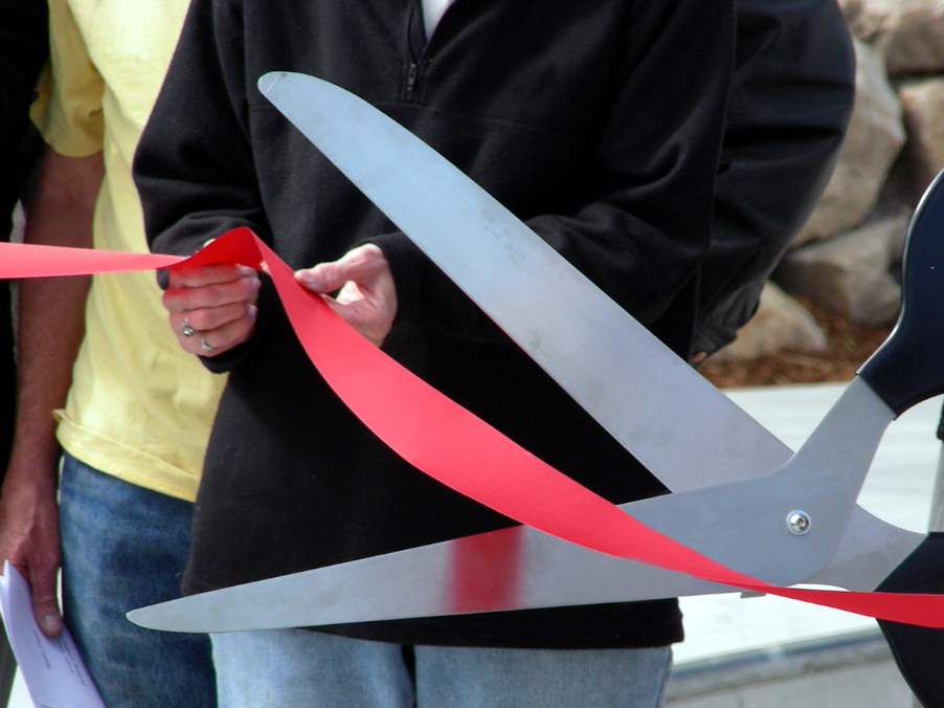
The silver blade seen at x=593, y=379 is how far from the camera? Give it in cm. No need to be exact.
116
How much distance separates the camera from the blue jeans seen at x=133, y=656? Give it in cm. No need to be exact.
151
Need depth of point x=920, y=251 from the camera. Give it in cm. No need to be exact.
111
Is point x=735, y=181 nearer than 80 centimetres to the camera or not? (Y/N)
N.
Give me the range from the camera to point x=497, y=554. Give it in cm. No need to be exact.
114
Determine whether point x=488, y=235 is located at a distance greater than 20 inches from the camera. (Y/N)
Y.
